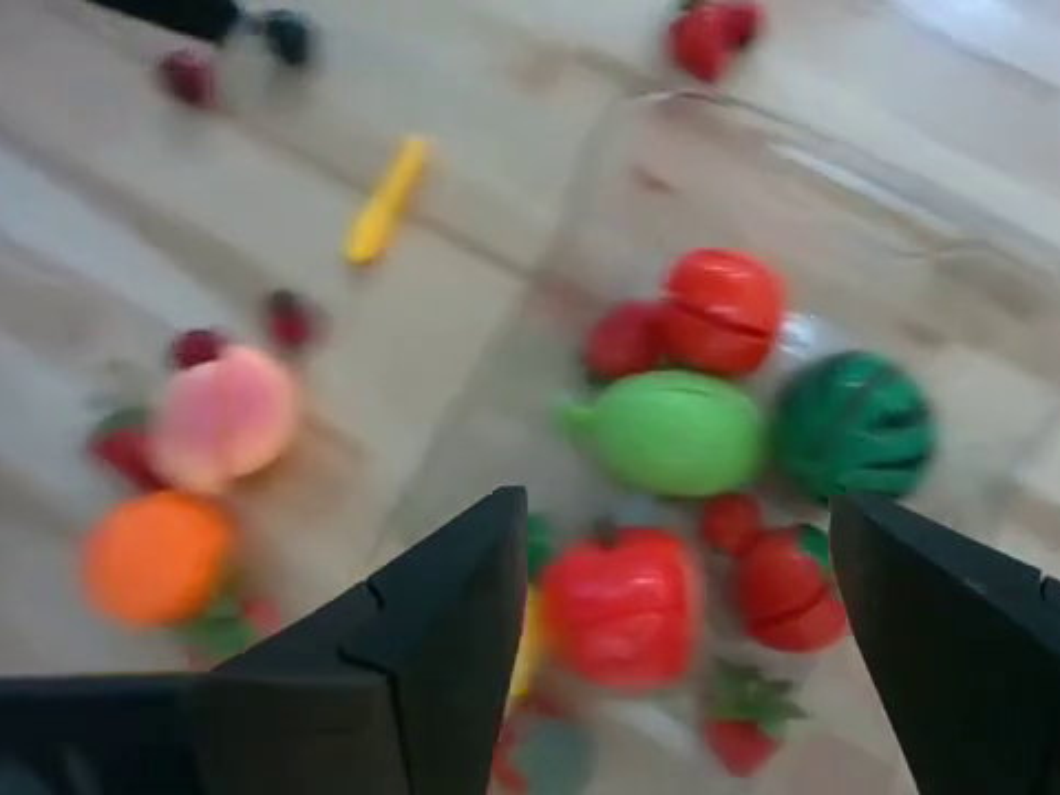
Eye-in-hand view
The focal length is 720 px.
(1) Would a robot be mistaken if it reported that the small red cherry @ (199, 343) appears left of the green fruit @ (670, 427) in the camera image?
Solution: no
(2) Suppose the green fruit @ (670, 427) and the small red cherry @ (199, 343) swapped spots. In the image, which side of the green fruit @ (670, 427) would the small red cherry @ (199, 343) then be on: left or right?
Solution: right
